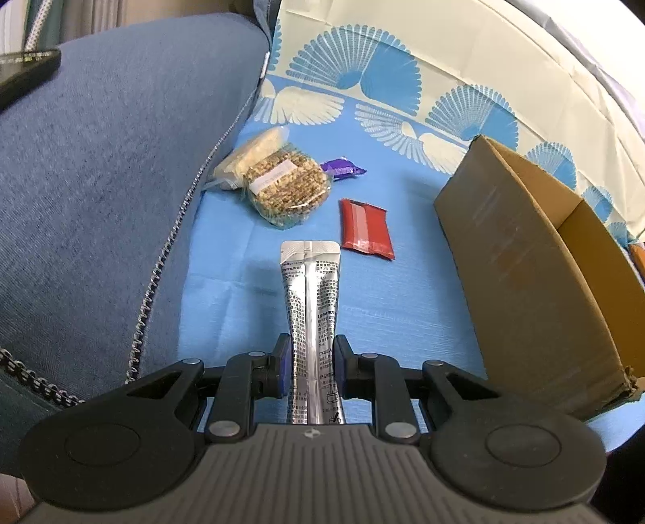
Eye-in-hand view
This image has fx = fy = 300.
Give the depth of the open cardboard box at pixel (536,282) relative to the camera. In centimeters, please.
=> Maybe 20.5 centimeters.
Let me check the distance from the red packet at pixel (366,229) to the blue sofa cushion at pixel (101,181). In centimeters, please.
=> The distance is about 25.4 centimeters.
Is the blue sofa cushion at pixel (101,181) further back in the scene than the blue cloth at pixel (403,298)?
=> no
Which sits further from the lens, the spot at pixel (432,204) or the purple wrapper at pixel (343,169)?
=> I'd go with the spot at pixel (432,204).
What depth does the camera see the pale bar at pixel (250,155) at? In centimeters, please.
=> It's 29.9 centimeters away.
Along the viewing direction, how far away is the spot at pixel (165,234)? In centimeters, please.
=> The camera is 18.8 centimeters from the spot at pixel (165,234).
